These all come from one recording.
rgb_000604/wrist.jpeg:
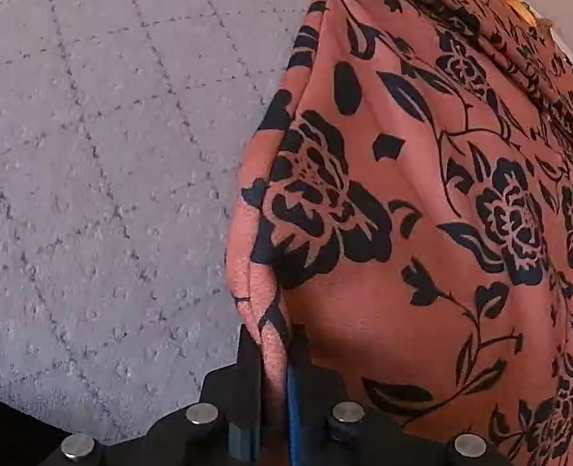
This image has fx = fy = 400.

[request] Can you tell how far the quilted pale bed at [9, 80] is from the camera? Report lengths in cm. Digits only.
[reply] 10.8
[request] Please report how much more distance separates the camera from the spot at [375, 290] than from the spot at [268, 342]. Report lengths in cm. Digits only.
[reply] 3.1
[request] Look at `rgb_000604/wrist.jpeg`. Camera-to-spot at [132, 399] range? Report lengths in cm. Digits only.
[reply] 10.2
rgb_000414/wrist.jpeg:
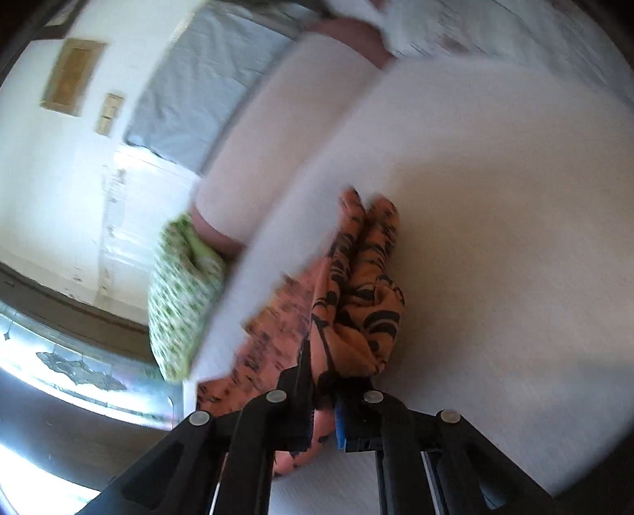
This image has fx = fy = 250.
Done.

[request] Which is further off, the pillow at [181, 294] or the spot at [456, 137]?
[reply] pillow at [181, 294]
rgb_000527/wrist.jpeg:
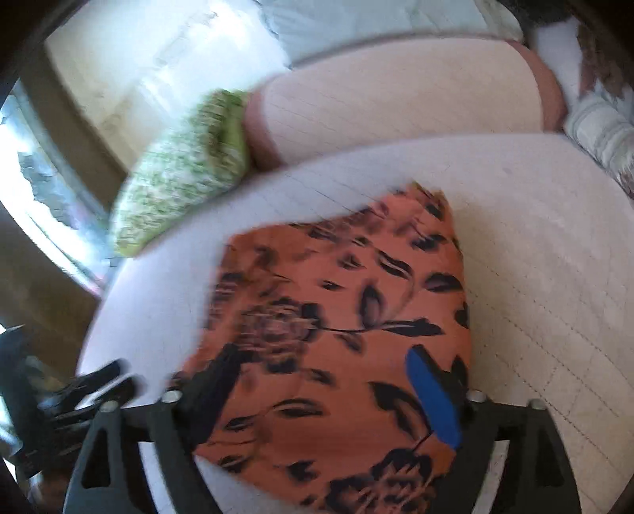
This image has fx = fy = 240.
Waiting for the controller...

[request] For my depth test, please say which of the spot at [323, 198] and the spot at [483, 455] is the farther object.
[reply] spot at [323, 198]
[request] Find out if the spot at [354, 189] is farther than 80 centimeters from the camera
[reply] no
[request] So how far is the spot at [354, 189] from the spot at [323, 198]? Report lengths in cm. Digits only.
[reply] 5.5
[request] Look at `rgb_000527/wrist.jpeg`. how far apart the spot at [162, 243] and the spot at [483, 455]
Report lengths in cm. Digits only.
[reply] 70.4
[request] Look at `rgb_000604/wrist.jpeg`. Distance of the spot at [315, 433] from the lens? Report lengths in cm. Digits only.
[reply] 7.5
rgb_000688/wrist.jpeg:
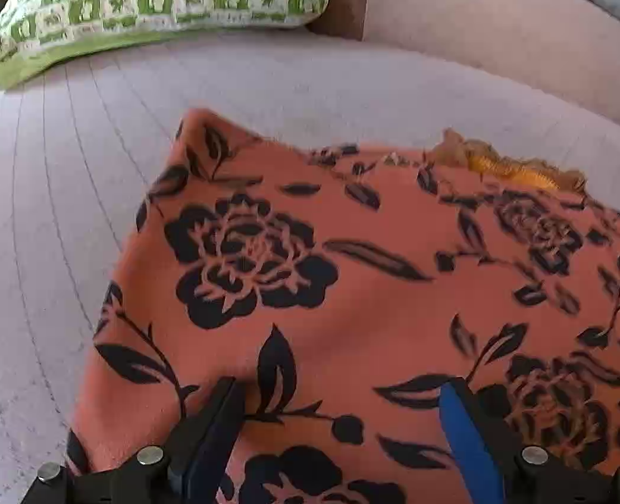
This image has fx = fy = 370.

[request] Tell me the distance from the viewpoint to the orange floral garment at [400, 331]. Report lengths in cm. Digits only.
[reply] 14.3
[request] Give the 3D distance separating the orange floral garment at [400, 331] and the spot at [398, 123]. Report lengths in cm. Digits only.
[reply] 21.2
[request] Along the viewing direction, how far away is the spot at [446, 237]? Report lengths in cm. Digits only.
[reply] 18.3
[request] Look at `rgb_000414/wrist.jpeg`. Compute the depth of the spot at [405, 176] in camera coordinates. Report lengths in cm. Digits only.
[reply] 31.7
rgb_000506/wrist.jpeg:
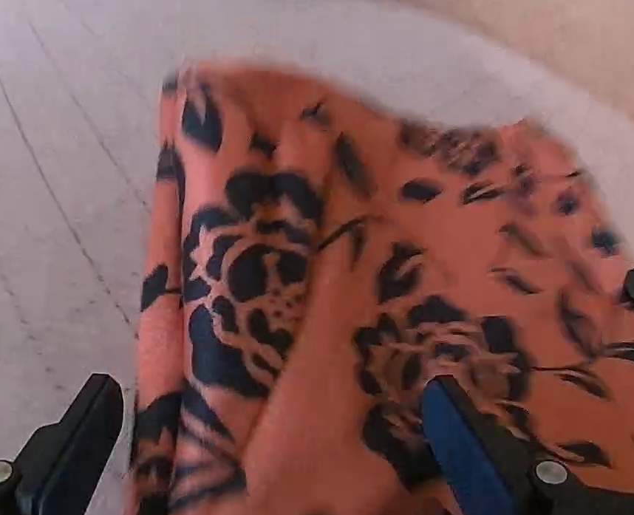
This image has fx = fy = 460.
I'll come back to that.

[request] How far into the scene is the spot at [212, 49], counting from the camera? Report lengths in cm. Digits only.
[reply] 27.3
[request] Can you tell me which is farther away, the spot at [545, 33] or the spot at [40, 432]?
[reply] spot at [545, 33]
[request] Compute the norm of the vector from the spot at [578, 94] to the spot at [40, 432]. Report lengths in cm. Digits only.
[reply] 64.6
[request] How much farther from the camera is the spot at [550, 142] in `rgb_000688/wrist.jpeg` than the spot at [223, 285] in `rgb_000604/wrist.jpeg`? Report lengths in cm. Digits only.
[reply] 20.0
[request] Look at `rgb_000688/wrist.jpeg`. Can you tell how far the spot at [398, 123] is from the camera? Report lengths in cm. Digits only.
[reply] 29.5
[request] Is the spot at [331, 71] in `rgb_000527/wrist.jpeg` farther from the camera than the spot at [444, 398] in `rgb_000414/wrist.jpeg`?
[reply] yes
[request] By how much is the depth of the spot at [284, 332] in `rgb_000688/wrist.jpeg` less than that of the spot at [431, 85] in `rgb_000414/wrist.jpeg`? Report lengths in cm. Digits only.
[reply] 21.0
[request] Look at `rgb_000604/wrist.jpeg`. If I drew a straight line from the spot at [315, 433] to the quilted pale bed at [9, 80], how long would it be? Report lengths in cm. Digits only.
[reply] 14.5
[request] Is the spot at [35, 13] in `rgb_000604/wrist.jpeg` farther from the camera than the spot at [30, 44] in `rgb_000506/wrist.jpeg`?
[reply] no
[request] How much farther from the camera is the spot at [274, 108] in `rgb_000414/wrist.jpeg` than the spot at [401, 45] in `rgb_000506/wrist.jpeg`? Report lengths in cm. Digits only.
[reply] 25.5
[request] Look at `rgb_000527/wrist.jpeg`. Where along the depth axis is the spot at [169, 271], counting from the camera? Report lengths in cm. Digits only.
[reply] 45.8
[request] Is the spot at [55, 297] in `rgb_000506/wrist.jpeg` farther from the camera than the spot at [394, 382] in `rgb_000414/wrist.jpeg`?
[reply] no
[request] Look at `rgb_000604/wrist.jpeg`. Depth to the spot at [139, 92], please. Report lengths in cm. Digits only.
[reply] 13.0
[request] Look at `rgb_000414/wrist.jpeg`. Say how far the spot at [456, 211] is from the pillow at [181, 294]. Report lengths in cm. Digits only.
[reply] 76.1
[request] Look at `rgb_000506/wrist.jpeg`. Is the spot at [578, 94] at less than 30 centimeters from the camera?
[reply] no
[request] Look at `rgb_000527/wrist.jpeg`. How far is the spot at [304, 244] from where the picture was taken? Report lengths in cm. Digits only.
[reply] 30.9
